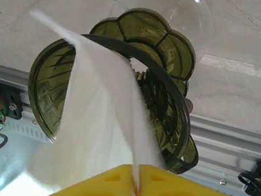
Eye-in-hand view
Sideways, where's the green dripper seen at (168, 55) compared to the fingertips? Seen from the wrist camera, the green dripper seen at (168, 55) is offset from the fingertips by 28 millimetres to the right.
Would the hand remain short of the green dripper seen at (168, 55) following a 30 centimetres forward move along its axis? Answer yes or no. No.
